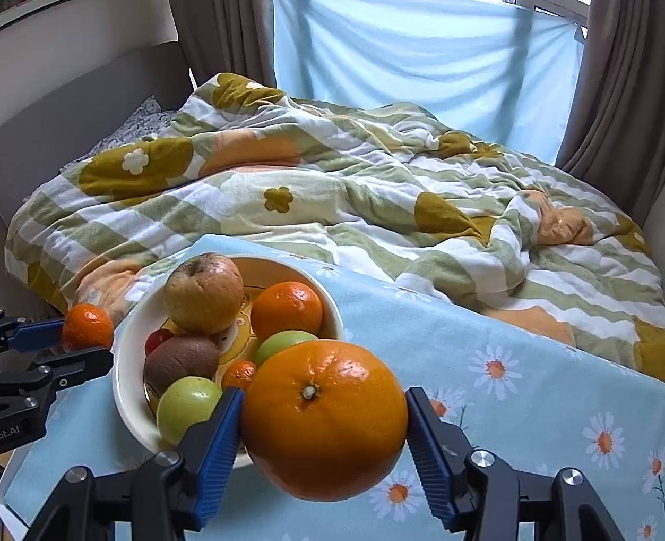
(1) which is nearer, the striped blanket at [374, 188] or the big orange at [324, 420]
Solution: Should be the big orange.
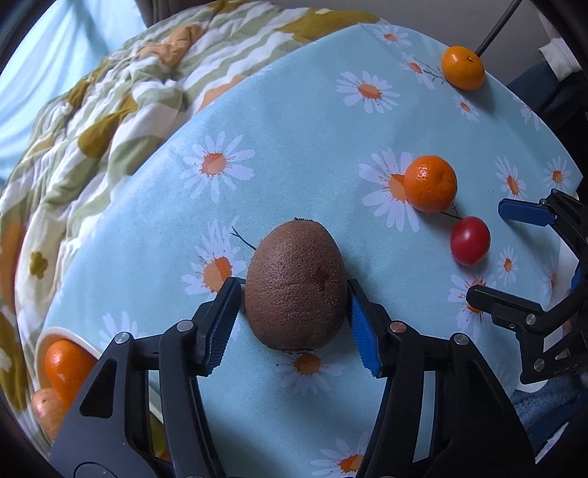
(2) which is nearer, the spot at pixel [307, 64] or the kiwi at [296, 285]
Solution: Should be the kiwi at [296, 285].
